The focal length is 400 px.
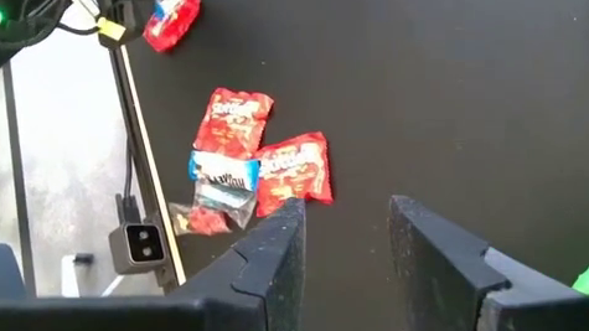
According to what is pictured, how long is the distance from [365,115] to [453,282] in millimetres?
314

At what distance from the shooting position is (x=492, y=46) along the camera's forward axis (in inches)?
12.93

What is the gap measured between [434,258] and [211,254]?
1.231 ft

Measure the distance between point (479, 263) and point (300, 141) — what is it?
0.323 metres

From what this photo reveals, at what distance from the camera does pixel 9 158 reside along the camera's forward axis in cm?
214.9

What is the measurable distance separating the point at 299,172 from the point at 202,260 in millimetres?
145

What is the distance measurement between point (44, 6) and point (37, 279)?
1.621 meters

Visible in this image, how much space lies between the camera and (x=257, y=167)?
1.308 feet

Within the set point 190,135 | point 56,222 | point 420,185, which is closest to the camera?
point 420,185

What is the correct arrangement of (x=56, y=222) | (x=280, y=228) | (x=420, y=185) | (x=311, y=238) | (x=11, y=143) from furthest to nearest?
(x=11, y=143), (x=56, y=222), (x=311, y=238), (x=420, y=185), (x=280, y=228)

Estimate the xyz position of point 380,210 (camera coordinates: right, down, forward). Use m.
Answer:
(0.075, 0.039, 0.352)

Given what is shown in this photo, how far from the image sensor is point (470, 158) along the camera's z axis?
0.323m

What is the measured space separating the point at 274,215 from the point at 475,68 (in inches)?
12.01

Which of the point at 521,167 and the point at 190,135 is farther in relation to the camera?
the point at 190,135

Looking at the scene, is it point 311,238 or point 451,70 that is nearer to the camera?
point 451,70

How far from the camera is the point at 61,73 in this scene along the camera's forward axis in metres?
2.076

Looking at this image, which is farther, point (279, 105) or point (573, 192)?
point (279, 105)

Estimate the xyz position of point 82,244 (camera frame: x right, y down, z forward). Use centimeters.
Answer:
(-89.6, 33.4, 175.8)

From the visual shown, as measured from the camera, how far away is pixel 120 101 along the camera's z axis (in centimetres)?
53.5

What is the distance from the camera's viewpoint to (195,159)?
1.414ft

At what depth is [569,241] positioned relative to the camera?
0.283 meters

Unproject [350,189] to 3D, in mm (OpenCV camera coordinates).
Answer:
(51, 21, 368)

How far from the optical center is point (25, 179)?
204.8 centimetres
